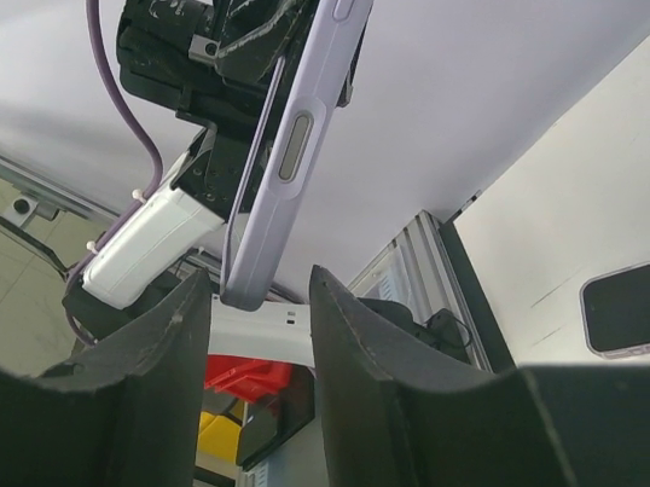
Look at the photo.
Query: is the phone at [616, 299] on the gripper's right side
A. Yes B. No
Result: A
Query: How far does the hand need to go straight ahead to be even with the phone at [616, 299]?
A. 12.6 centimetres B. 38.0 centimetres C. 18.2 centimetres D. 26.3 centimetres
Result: A
